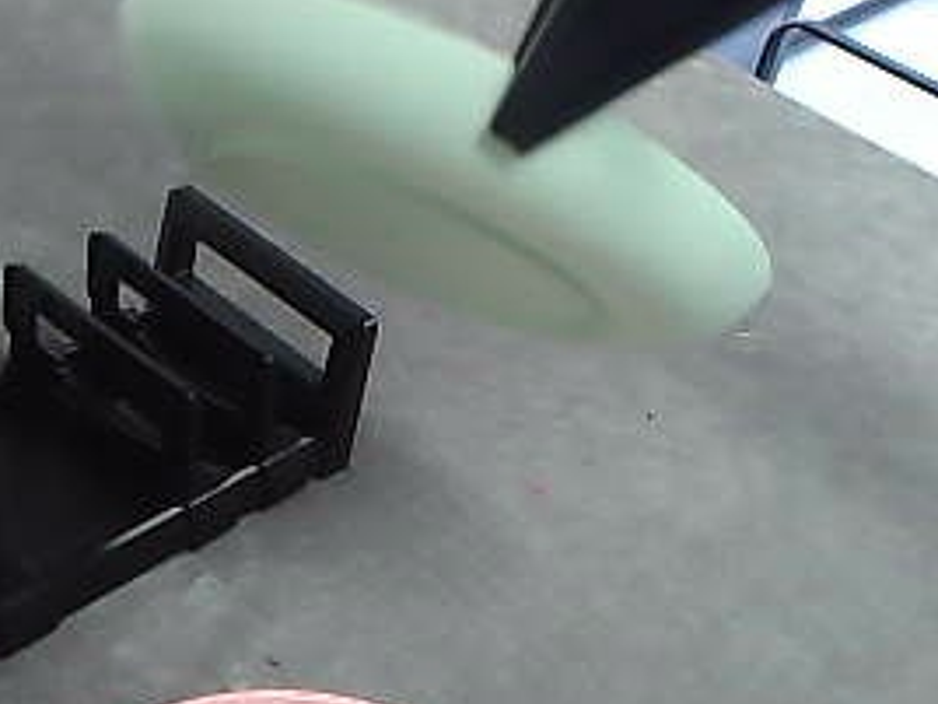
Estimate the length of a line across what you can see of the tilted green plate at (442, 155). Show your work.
Physical size ≈ 19.3 cm
Edge pixels: (122, 41), (762, 298)
Apparent size = √((762 - 122)² + (298 - 41)²) = 690 px
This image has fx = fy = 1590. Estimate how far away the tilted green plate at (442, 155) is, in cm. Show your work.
Depth = focal length · physical size / apparent size = 1590 · 19.3 / 690 = 44.5 cm
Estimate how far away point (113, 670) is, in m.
0.579
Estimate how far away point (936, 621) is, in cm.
69.7
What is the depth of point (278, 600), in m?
0.623
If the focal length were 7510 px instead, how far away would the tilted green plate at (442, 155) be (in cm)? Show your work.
Depth = focal length · physical size / apparent size = 7510 · 19.3 / 690 = 210.1 cm
